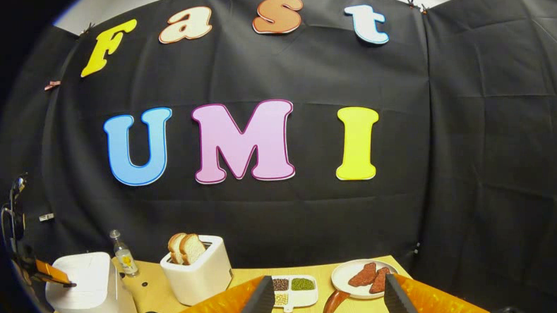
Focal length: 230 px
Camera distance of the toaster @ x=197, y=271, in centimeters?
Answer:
Maybe 45.6cm.
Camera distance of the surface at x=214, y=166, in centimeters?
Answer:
Maybe 76.8cm.
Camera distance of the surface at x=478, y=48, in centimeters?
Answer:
Maybe 54.4cm.
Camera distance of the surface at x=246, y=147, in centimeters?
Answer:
Maybe 77.2cm.
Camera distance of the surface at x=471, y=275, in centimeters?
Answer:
Maybe 50.6cm.
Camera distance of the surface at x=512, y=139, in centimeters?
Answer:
Maybe 44.7cm.
